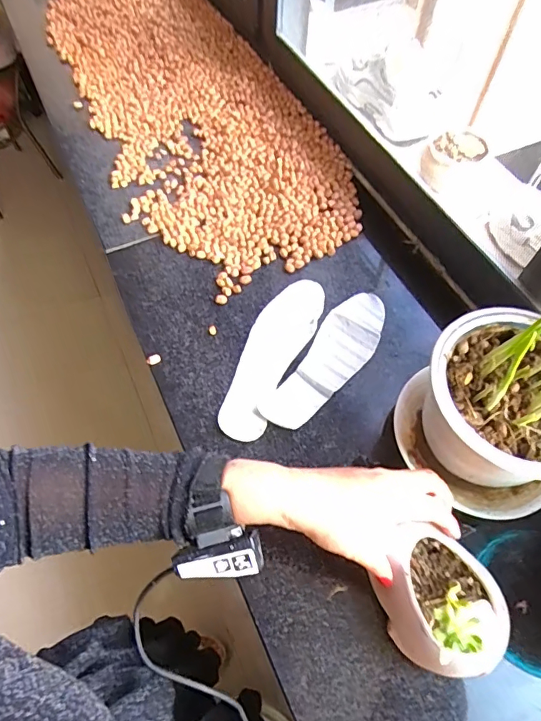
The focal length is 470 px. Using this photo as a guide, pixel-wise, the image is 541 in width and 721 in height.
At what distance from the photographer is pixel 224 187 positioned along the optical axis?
68.4cm

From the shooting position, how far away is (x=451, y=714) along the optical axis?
0.38 metres

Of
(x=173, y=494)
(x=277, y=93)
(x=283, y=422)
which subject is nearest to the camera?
(x=173, y=494)

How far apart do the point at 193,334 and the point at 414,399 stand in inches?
10.47

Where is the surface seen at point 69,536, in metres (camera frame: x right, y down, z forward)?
(-0.146, 0.128, 0.342)

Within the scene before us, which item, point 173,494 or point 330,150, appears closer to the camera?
point 173,494

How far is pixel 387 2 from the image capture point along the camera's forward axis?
2280 mm

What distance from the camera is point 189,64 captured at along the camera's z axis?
85.0 centimetres

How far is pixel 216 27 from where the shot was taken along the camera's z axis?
2.931 feet

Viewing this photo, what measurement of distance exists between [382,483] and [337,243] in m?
0.37

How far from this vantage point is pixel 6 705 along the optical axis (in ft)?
0.64

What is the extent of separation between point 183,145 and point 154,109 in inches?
4.23

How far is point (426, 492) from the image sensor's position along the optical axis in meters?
0.39

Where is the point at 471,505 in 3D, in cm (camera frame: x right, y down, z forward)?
(19.4, 13.9, 45.3)

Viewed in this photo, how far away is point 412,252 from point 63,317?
5.746 ft

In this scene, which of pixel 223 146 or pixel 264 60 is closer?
pixel 223 146

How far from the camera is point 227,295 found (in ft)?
1.94

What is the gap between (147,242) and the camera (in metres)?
0.64

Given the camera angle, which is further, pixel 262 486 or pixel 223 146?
pixel 223 146

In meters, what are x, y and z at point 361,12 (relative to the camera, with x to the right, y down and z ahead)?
(0.434, -1.663, 2.242)

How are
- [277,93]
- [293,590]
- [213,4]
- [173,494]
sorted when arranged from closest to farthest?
[173,494] < [293,590] < [277,93] < [213,4]

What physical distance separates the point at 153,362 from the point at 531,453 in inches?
15.36

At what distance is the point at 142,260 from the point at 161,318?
9.8 cm
